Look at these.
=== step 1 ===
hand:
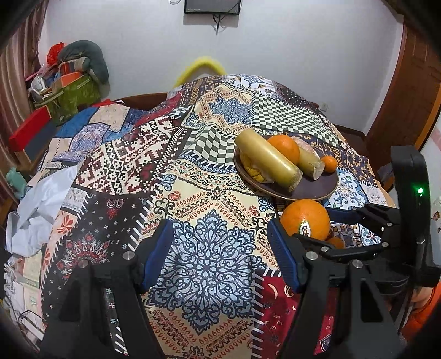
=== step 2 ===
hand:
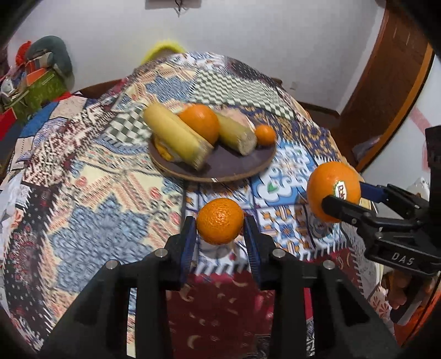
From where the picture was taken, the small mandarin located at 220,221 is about 11 cm away.
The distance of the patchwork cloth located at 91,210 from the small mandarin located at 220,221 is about 16 cm.
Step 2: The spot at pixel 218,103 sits 35 cm from the camera.
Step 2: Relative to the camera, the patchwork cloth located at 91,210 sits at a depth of 15 cm.
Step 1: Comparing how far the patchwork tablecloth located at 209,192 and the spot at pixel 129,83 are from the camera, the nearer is the patchwork tablecloth located at 209,192.
